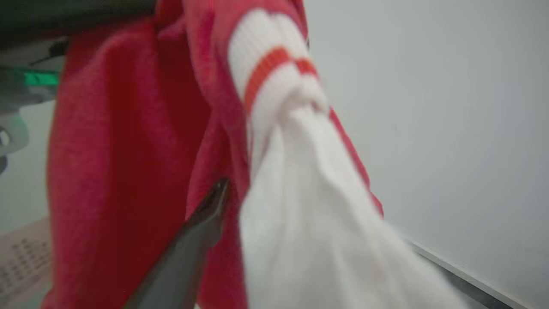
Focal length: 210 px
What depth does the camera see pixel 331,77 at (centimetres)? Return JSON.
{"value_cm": 59.3}
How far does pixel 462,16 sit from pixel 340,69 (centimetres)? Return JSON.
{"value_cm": 26.1}
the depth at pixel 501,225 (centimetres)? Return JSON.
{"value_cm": 42.2}
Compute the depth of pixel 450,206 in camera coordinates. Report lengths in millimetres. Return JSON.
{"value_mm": 485}
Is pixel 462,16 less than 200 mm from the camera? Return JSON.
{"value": false}
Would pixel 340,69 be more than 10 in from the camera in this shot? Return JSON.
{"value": true}
